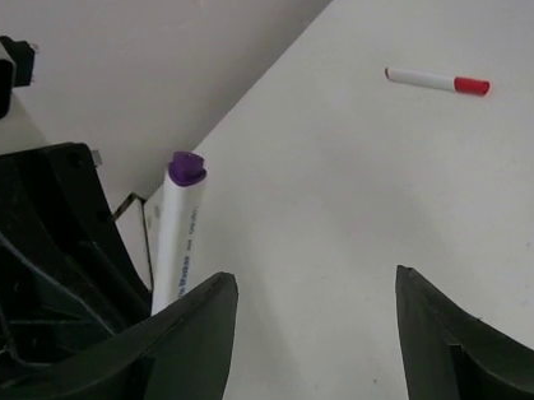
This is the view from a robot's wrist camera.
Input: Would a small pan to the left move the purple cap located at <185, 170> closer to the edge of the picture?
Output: no
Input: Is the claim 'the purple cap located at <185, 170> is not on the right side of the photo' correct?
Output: yes
